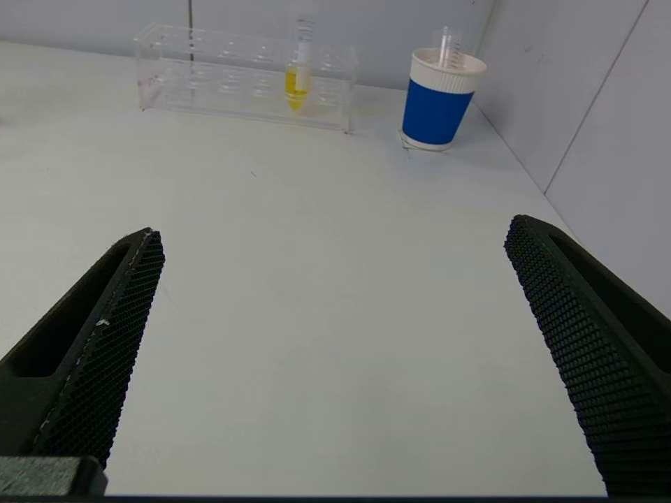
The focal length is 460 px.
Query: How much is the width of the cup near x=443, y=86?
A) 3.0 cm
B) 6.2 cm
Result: B
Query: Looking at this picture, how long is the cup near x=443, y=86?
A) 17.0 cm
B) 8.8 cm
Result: B
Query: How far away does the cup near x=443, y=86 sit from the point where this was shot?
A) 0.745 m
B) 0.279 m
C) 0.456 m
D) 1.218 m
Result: C
